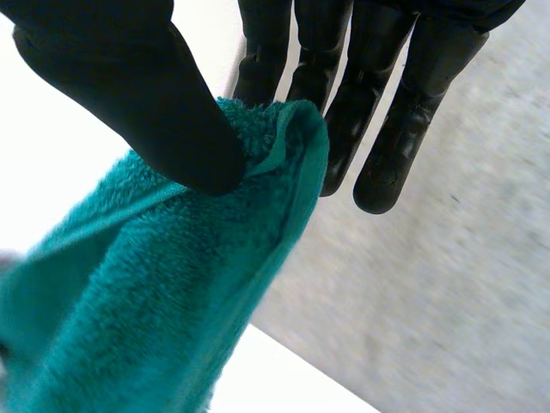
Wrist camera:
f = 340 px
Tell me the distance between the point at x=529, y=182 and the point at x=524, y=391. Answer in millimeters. 333
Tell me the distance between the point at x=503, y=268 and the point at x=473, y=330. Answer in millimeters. 118
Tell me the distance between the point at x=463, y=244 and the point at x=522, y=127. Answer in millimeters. 220
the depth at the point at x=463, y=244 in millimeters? 599
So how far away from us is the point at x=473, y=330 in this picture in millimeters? 575
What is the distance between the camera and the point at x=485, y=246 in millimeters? 580
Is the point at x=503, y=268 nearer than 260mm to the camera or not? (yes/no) no
